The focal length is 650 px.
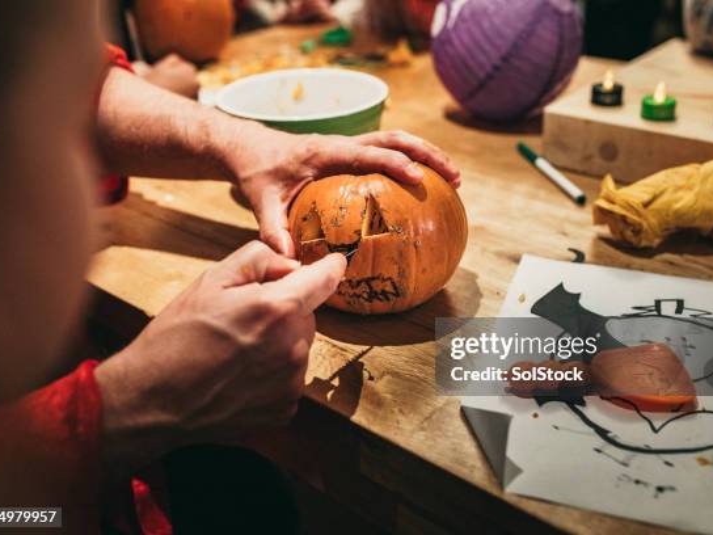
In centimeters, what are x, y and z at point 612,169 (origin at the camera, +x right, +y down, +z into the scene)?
(51, -19, 129)

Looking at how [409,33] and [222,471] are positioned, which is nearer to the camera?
[222,471]

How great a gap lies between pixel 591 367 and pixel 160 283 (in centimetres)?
66

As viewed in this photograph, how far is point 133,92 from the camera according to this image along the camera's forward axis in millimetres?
1218

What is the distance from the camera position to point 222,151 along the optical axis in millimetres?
1098

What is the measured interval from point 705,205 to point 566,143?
14.6 inches

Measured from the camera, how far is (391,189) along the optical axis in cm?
88

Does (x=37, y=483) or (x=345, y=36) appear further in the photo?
(x=345, y=36)

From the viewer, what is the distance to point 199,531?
2.99ft

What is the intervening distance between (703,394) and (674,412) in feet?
0.18

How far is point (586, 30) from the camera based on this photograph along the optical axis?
10.8 ft

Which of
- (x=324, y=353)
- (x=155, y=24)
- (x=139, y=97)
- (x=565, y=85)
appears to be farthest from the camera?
(x=155, y=24)

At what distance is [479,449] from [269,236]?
418mm

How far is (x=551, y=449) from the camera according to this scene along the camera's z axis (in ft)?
2.27

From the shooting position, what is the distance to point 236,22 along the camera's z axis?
9.23 feet

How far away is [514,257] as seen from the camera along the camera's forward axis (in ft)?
3.46

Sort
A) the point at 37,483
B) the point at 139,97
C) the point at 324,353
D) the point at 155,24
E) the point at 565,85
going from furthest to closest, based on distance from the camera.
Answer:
the point at 155,24 → the point at 565,85 → the point at 139,97 → the point at 324,353 → the point at 37,483

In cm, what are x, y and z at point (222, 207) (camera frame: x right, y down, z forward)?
(-26, -12, 128)

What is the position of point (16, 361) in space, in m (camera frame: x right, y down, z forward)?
(-0.32, 0.09, 0.61)

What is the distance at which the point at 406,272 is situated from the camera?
2.85 ft

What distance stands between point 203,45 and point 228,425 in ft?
5.41

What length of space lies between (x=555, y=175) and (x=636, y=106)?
23cm
